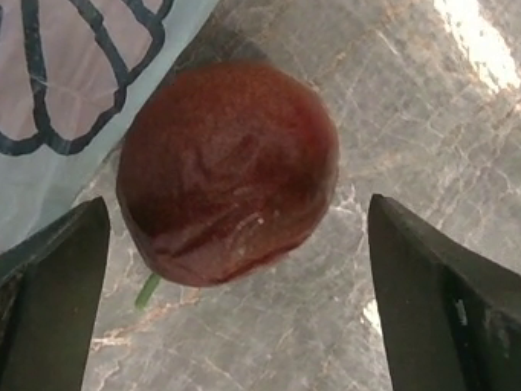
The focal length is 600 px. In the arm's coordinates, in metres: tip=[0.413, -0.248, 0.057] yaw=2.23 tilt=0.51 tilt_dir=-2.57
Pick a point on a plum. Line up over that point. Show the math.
Plum: at (226, 171)
Spot straight below the gripper: (237, 212)
Offset right in the picture ≈ -0.003 m
Offset up in the picture ≈ 0.015 m
Picture right, in the arm's axes = (cos(yaw), sin(yaw)) = (cos(2.23), sin(2.23)) = (-0.612, 0.790)
Picture up, in the arm's axes = (-sin(yaw), cos(yaw)) = (-0.790, -0.612)
Move = offset right × picture right + offset up × picture up = -0.003 × (-0.612, 0.790) + 0.015 × (-0.790, -0.612) = (-0.010, -0.012) m
Goal = tip + move = (0.413, -0.248) + (-0.010, -0.012) = (0.403, -0.260) m
Length of the move = √((-0.010)² + (-0.012)²) = 0.016 m
Lined up before moving (within 0.02 m)? 0.016 < 0.02, so yes
